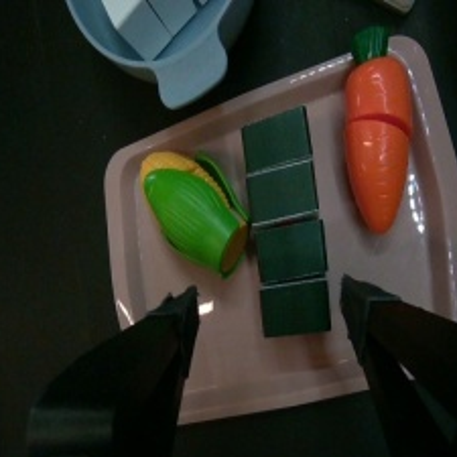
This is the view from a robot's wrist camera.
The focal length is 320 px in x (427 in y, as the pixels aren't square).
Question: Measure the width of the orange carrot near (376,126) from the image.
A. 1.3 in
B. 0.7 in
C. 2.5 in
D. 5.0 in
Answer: A. 1.3 in

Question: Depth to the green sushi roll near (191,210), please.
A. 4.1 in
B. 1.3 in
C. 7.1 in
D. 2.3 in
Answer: C. 7.1 in

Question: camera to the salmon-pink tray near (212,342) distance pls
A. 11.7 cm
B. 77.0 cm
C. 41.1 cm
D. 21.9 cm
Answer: D. 21.9 cm

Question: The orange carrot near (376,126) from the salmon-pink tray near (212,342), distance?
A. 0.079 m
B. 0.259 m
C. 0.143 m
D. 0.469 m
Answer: C. 0.143 m

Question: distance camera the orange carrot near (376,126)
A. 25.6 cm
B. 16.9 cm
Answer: B. 16.9 cm

